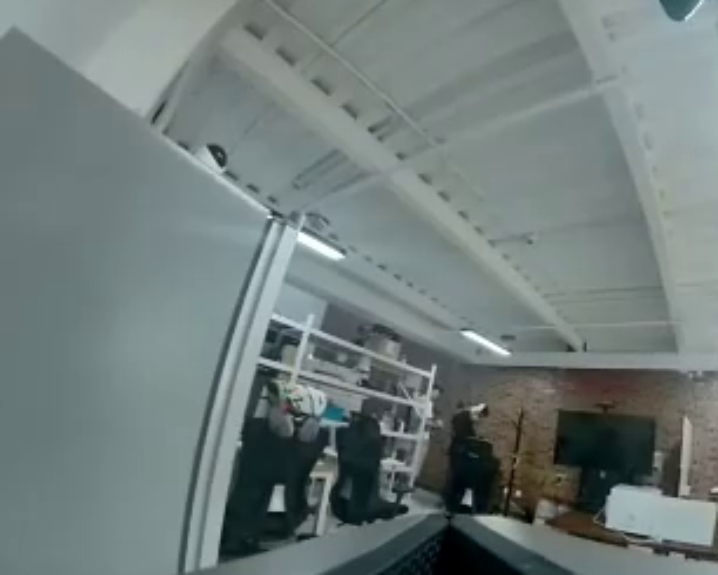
- checking depth order, point (388, 451) or point (498, 156) nearer the camera? Reply in plain English.
- Checking point (388, 451) against point (498, 156), the one with less depth is point (498, 156).
- Measure the straight-line distance from point (172, 414) to point (550, 418). Give it in meters. A rough figure will do. Reply in plain English.
- Point (172, 414) and point (550, 418) sit about 5.3 metres from each other.
- How far back from the lens is point (550, 418) (meters)? A rough figure will do. Reply in plain English.
- The camera sees point (550, 418) at a depth of 4.5 metres.
- I need to know: is point (172, 414) nearer the camera than point (444, 315) is? Write 1 for yes and 0 for no.
- 1
- Is point (672, 285) at a shallower depth than point (240, 367)? Write 1 for yes and 0 for no.
- 0
- How far from point (672, 285) is point (498, 156) (meters)? A rough figure will do. Reply in plain English.
- The Euclidean distance from point (498, 156) to point (672, 285) measures 1.9 metres.
- Based on this photo, what's the distance between point (388, 451) and point (444, 315) (meters)? A rough figure will do. Reply in plain English.
- The distance of point (388, 451) from point (444, 315) is about 2.0 metres.
